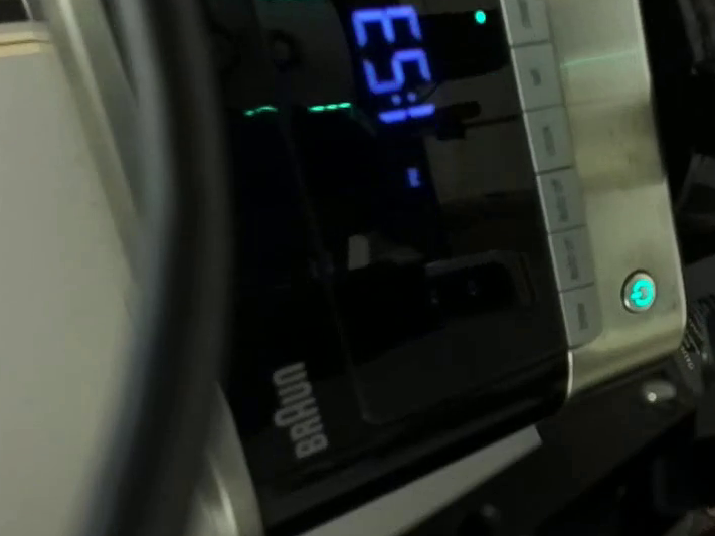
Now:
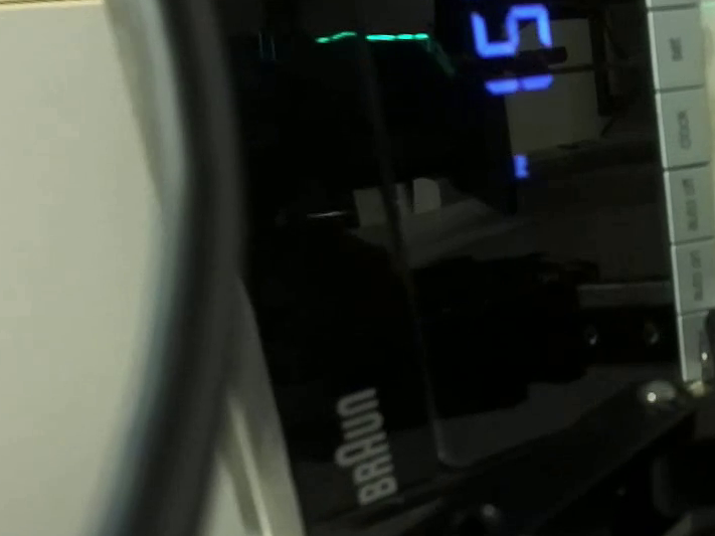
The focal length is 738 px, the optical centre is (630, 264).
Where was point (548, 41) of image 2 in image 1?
[428, 77]
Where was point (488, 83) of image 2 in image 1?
[381, 114]
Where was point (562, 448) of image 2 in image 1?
on the gripper
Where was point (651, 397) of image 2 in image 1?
on the gripper
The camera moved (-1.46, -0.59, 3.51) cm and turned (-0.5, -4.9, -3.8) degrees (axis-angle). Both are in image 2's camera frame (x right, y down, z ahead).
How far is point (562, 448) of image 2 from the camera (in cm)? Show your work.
Match in image 1: it moves with the camera, so can't triangulate
Estimated depth ≈ 10.6 cm
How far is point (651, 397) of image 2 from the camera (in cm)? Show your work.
Match in image 1: it moves with the camera, so can't triangulate
Estimated depth ≈ 11.7 cm
